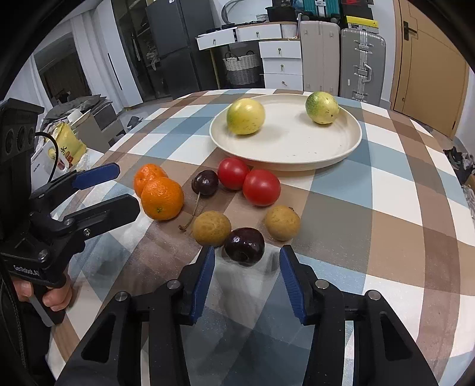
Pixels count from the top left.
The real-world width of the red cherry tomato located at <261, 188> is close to 32 mm.
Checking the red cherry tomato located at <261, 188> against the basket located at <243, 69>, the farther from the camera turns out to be the basket.
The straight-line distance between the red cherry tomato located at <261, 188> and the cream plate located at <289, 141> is 108 mm.
